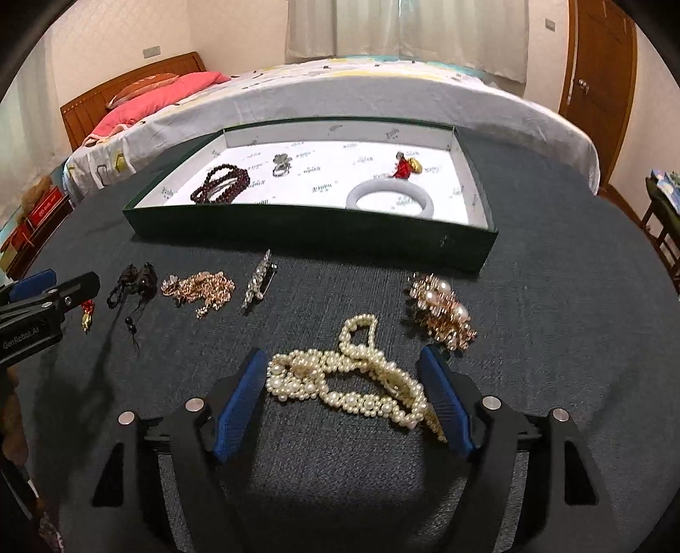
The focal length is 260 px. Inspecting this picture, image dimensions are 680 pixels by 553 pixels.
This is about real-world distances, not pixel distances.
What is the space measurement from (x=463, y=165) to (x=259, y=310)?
22.1cm

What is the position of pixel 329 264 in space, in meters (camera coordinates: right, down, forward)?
(-0.009, -0.013, 0.166)

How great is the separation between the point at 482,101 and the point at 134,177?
681mm

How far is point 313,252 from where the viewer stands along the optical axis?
17.3 centimetres

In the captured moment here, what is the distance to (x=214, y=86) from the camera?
0.979 meters

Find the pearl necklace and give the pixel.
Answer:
(353, 383)

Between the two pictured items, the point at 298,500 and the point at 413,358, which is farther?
the point at 413,358

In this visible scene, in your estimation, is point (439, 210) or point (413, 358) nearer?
point (413, 358)

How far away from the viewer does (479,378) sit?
11.3 centimetres

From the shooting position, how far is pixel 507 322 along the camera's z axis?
0.131 metres

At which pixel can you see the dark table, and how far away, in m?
[552,362], 0.110 m

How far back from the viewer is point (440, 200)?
203mm

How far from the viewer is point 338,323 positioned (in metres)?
0.138

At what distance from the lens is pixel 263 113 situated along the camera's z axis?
0.454 meters

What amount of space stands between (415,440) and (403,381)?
0.030 m

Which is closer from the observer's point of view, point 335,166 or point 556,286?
point 556,286

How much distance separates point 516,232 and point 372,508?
217mm

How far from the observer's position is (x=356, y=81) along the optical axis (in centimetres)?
38.7

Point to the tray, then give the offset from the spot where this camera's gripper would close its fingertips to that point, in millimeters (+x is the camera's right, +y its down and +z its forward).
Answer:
[298, 234], offset (-30, -69, 36)

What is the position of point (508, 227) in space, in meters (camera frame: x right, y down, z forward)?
(0.139, -0.048, 0.185)
